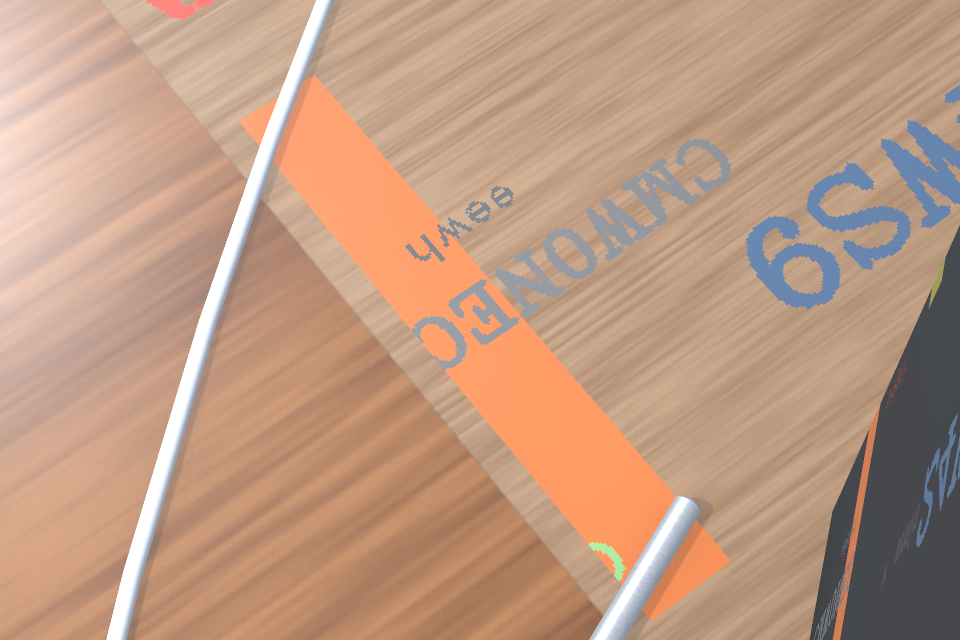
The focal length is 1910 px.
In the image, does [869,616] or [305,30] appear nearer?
[869,616]

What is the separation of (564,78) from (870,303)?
8.1 cm

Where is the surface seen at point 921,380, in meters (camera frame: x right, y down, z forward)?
(0.062, 0.009, 0.269)

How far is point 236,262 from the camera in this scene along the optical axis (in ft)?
1.266

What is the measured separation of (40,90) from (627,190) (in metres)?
0.127

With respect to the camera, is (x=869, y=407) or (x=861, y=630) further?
(x=869, y=407)

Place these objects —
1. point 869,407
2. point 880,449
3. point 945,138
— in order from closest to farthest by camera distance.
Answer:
point 880,449 → point 869,407 → point 945,138

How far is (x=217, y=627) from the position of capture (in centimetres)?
35.4

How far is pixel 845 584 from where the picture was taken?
31.0 centimetres

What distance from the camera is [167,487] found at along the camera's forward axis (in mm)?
364

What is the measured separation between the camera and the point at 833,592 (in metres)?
0.327

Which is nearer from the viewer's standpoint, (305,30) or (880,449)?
(880,449)

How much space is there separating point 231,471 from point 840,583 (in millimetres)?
120

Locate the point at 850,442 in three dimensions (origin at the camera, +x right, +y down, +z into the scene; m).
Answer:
(0.072, 0.024, 0.371)

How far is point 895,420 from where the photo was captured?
0.290 meters

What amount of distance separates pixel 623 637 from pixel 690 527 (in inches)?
1.00

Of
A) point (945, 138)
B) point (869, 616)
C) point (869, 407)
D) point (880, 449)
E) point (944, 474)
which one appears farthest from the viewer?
point (945, 138)

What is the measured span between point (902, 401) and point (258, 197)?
0.157 metres

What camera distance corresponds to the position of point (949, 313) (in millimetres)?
254

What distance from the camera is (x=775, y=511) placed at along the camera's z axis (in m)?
0.364

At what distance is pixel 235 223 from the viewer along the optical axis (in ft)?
1.275

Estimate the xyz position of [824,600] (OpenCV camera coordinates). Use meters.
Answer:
(0.061, 0.050, 0.340)

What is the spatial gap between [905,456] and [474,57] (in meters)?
0.174
